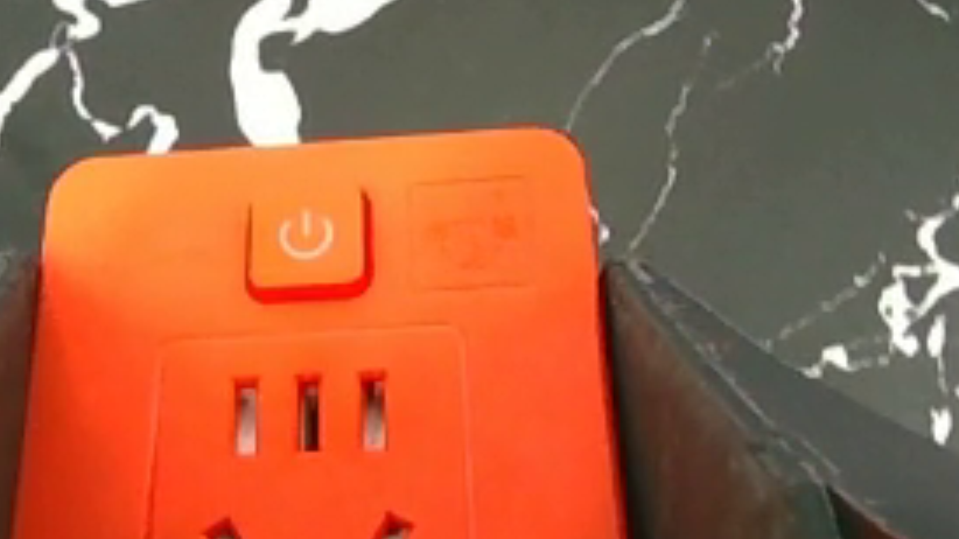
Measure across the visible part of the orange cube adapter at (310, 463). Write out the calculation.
True size: about 5.7 cm
Edge pixels: (22, 469), (613, 457)
Size in the image = sqrt((613 - 22)^2 + (469 - 457)^2) = 591 px
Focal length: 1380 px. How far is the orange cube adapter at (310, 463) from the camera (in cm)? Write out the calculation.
Depth = focal length * true size / size in the image = 1380 * 5.7 / 591 = 13.3 cm
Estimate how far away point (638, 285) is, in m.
0.133
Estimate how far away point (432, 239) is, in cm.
14.1
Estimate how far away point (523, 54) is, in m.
0.255
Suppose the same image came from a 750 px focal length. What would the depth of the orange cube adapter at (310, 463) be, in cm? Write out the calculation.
Depth = focal length * true size / size in the image = 750 * 5.7 / 591 = 7.2 cm
